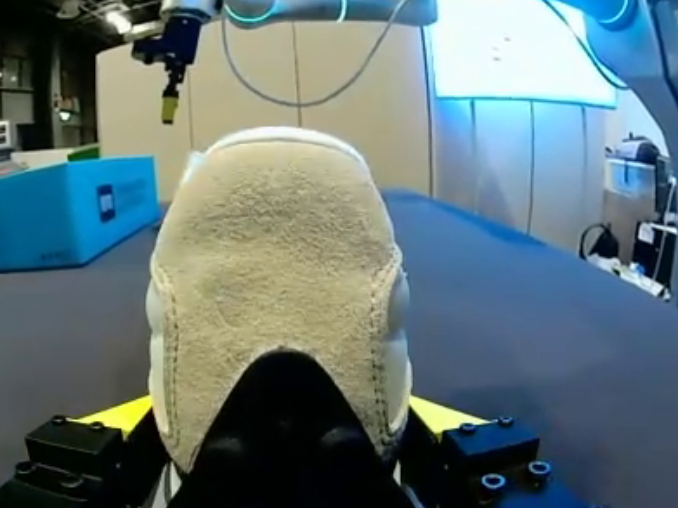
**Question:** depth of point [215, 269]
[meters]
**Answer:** Roughly 0.089 meters

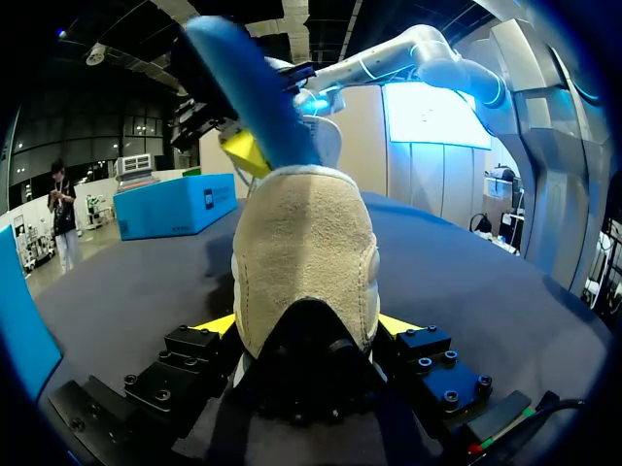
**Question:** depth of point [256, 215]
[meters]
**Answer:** Roughly 0.071 meters

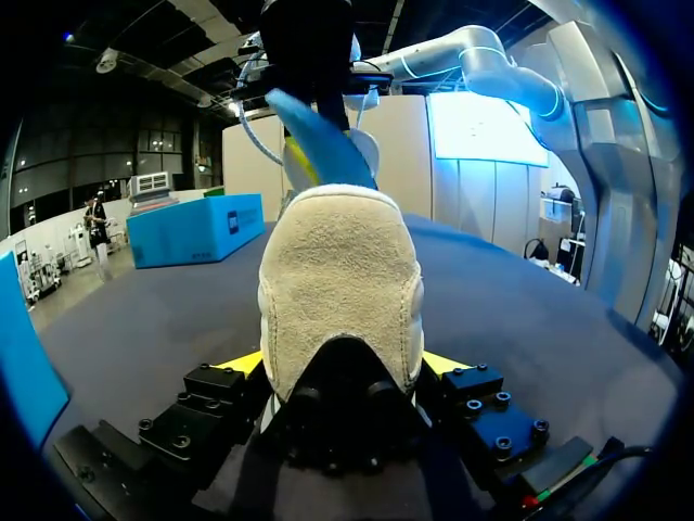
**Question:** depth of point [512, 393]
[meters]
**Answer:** Roughly 0.108 meters

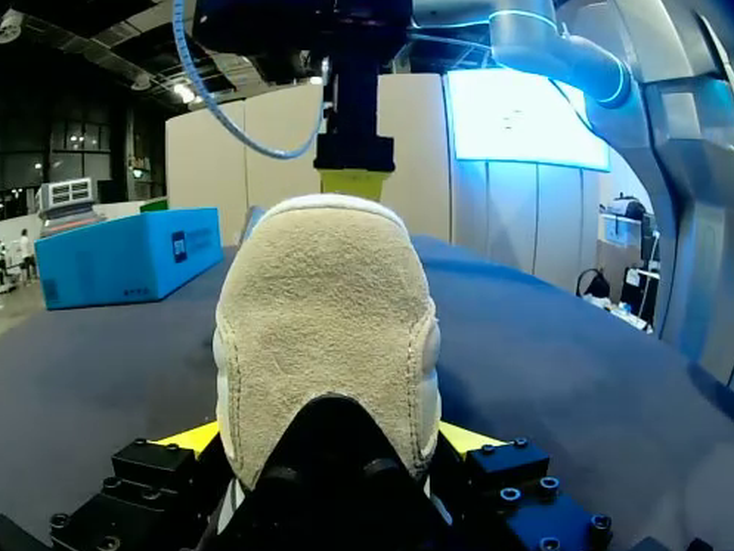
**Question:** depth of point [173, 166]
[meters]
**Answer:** Roughly 2.317 meters

